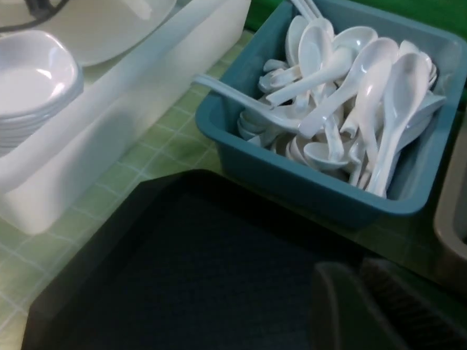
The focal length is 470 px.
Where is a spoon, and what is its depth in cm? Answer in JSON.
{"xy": [380, 50], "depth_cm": 51.7}
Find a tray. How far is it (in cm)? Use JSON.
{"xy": [187, 278], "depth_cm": 47.0}
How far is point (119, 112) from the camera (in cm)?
48.9
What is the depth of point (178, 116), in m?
0.617
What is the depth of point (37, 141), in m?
0.388
